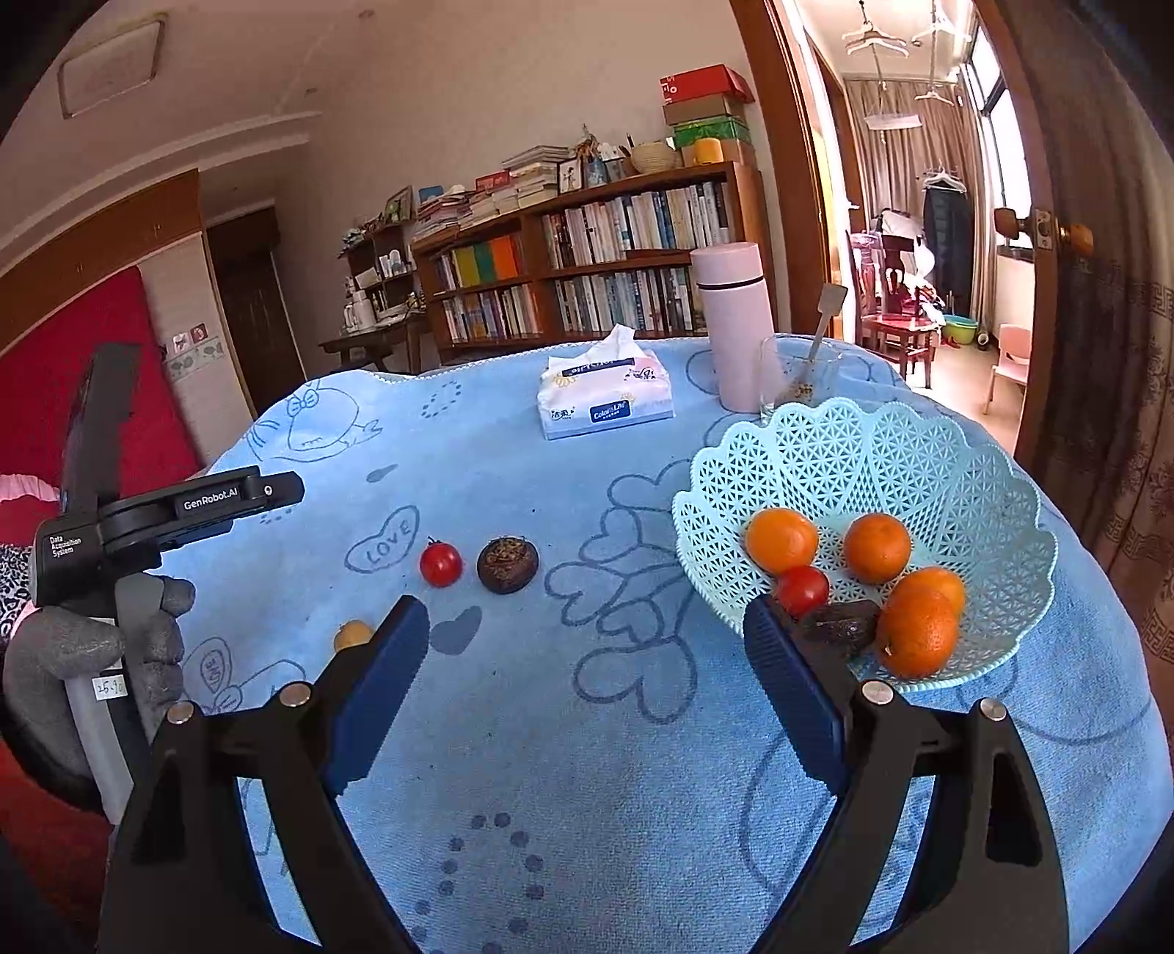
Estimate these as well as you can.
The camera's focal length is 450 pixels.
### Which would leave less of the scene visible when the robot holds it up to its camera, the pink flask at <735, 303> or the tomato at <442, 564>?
the pink flask

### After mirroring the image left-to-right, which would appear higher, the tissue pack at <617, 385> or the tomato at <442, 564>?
the tissue pack

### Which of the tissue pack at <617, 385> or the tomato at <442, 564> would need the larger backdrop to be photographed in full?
the tissue pack

